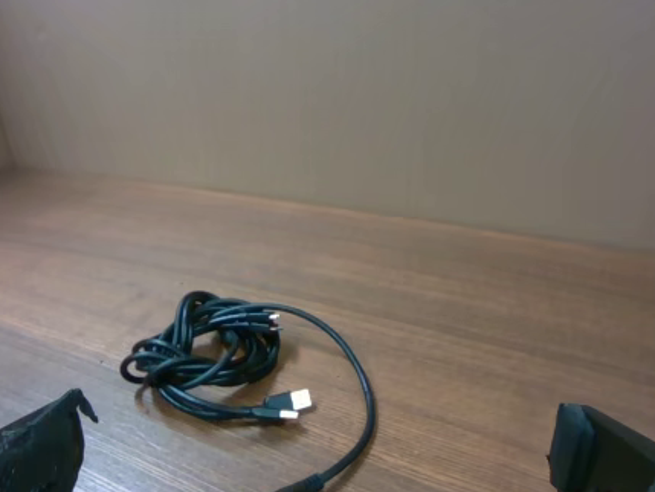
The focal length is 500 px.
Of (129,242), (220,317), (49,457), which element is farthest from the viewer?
(129,242)

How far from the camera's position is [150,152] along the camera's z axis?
0.820 meters

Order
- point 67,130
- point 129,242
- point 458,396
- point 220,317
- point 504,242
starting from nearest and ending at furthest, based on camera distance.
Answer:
point 458,396
point 220,317
point 504,242
point 129,242
point 67,130

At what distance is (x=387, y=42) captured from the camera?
0.579 metres

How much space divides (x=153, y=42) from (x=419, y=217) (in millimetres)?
467

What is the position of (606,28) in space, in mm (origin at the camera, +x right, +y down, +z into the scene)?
(273, -213, 482)

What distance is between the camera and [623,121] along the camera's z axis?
507mm

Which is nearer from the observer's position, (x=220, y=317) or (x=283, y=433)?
(x=283, y=433)

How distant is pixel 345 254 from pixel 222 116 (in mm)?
309

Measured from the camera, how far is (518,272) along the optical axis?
515 mm

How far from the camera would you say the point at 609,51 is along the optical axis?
48.8 centimetres

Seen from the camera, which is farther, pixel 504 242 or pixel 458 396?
pixel 504 242

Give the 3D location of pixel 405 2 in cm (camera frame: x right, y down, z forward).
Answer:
(8.7, -27.3, 55.3)

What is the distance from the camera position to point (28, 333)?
449 mm

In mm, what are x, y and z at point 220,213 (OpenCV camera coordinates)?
(-150, -46, 698)

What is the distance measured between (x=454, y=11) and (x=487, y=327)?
0.341m

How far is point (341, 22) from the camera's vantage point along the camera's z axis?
59.4 cm

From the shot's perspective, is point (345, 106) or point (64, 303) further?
point (345, 106)

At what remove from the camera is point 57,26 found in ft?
2.617

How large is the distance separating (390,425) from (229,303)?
0.174m

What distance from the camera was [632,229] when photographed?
545 millimetres

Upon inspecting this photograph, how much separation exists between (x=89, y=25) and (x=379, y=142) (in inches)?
19.90

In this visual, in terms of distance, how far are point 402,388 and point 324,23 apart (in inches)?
17.67
